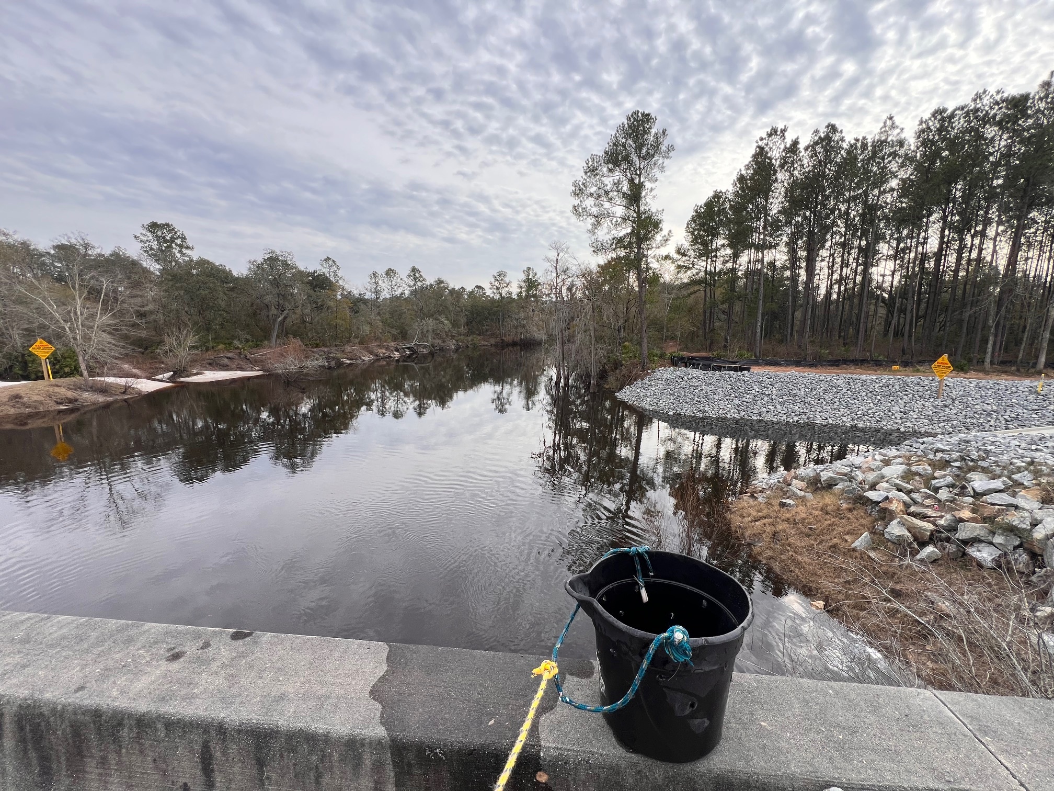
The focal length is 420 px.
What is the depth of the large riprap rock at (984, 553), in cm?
421.9
